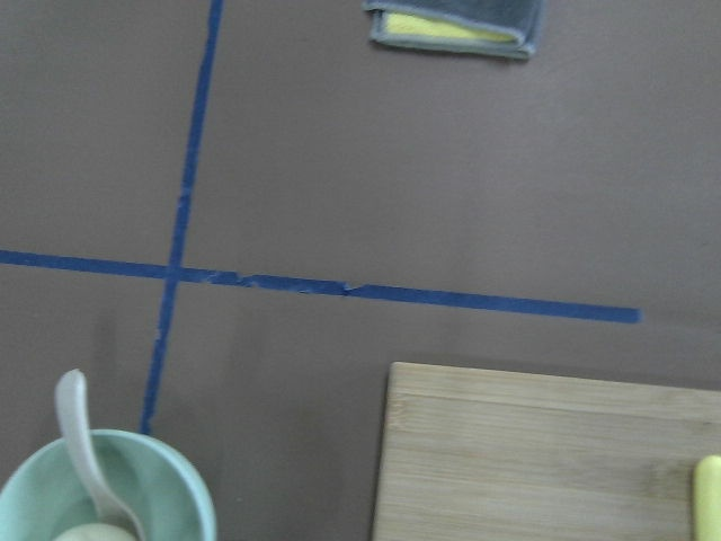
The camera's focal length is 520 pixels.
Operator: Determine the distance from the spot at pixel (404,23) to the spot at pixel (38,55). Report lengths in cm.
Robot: 29.5
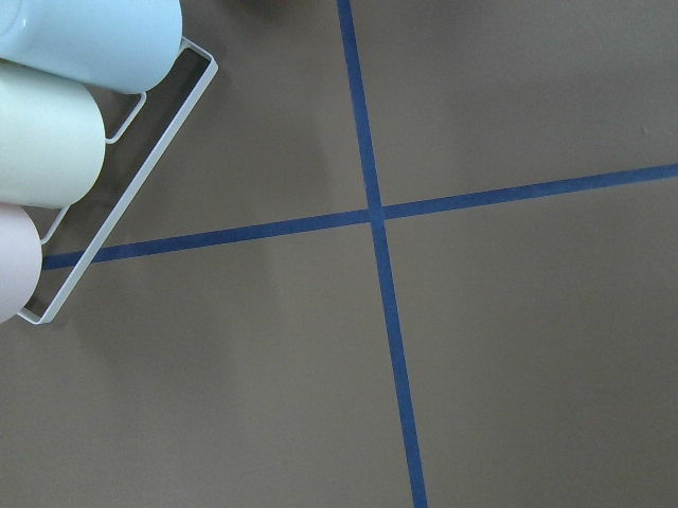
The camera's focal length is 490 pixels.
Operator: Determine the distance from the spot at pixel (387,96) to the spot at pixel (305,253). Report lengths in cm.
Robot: 13.0
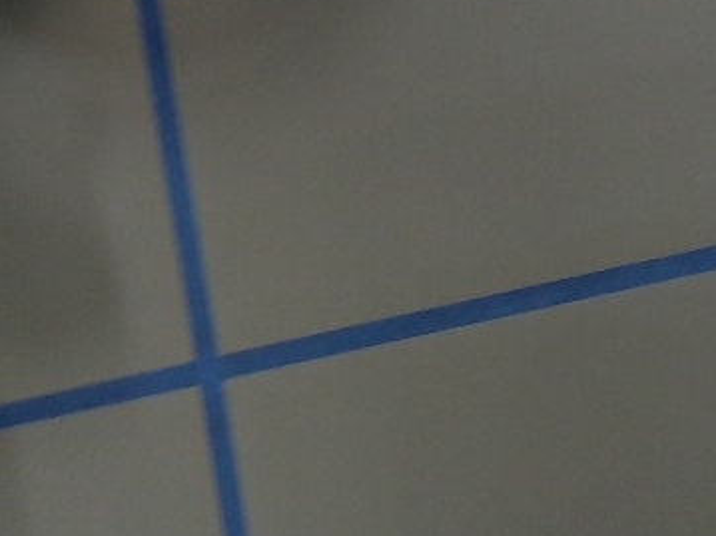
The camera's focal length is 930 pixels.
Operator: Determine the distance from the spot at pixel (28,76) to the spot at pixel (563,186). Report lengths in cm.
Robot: 22.5
